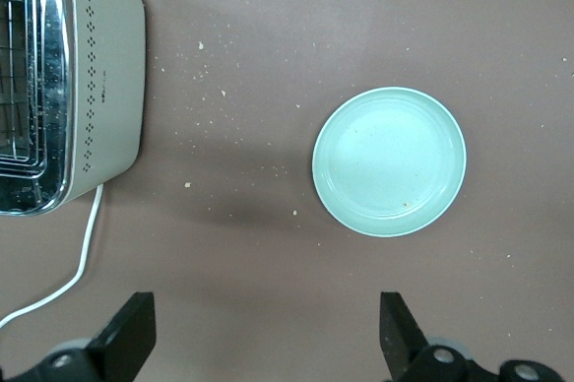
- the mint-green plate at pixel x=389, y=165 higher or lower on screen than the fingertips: higher
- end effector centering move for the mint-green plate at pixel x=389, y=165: right 140 mm / up 18 mm
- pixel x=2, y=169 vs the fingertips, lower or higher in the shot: higher
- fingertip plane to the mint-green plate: 353 mm
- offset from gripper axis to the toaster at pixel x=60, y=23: left 179 mm / up 157 mm
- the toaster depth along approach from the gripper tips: 157 mm
